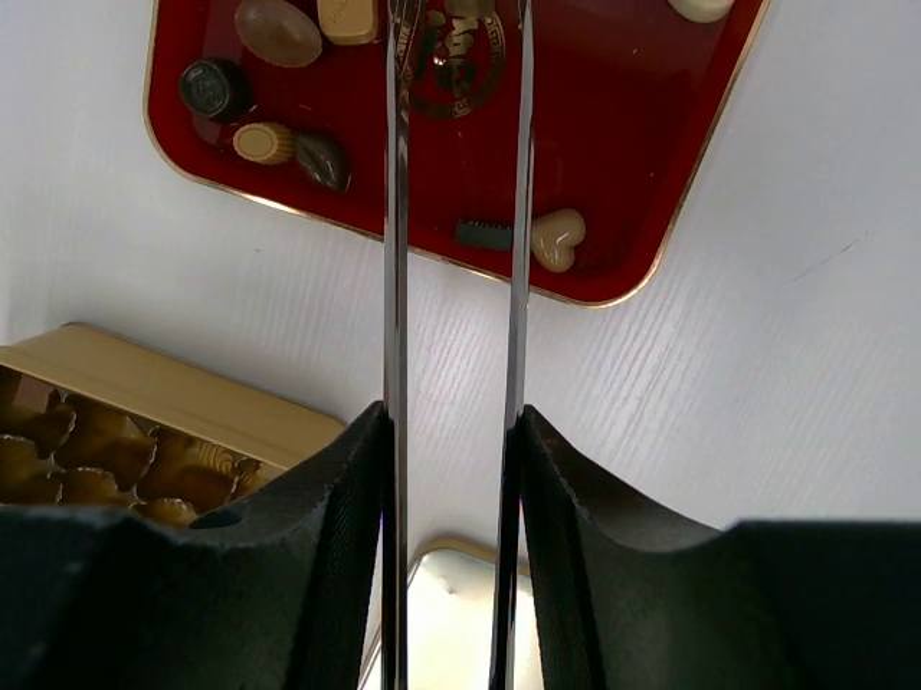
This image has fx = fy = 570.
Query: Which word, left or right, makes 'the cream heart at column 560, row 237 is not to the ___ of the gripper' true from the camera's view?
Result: left
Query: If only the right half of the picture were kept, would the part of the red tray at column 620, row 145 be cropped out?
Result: no
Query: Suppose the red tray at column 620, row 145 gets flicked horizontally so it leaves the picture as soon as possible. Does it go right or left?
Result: right
